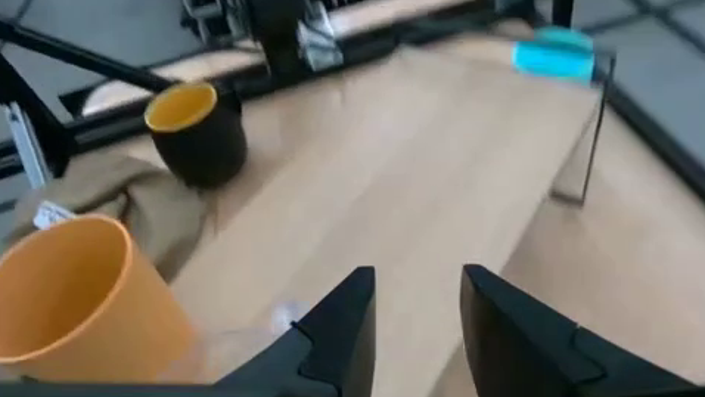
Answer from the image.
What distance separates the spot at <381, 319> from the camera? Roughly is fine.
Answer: About 290 mm.
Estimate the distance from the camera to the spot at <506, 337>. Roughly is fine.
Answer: About 77 mm.
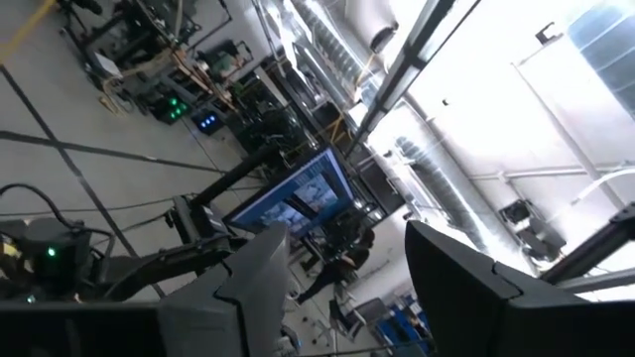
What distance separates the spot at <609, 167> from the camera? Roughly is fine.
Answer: About 2553 mm.
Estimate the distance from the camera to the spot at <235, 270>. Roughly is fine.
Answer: About 70 mm.
